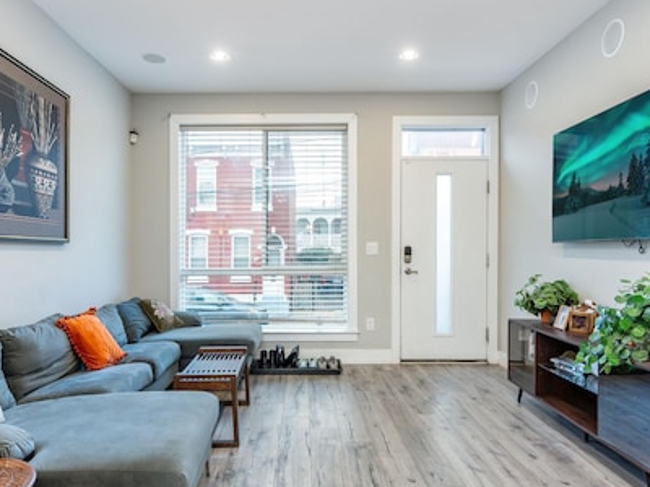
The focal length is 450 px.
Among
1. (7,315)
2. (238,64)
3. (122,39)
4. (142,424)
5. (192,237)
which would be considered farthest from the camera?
(192,237)

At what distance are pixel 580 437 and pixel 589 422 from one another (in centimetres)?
26

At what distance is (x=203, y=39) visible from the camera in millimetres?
3385

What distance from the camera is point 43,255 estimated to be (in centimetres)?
279

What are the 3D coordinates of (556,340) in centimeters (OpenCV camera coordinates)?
(154, 67, 339)

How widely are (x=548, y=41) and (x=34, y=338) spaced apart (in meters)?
4.22

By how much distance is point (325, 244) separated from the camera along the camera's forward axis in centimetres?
483

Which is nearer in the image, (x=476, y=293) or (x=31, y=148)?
(x=31, y=148)

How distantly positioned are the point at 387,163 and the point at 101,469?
401 centimetres

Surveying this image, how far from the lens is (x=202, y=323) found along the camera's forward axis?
4277mm

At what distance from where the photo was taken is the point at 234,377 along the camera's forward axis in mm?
2635

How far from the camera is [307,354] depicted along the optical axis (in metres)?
4.69

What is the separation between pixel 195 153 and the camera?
15.3 feet

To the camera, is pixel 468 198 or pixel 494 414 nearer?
pixel 494 414

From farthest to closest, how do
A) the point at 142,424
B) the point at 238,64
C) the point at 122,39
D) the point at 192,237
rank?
the point at 192,237 → the point at 238,64 → the point at 122,39 → the point at 142,424

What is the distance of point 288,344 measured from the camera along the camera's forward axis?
185 inches

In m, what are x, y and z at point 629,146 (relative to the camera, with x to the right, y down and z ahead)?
(1.73, -0.56, 2.99)

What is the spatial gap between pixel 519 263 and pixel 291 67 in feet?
8.98

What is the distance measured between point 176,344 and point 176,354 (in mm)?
120

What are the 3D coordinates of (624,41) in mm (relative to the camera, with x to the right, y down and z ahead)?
(1829, -1265, 3227)

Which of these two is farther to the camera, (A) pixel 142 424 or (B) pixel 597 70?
(B) pixel 597 70

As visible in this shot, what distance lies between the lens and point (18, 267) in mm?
2517

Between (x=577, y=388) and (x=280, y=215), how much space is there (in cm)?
290
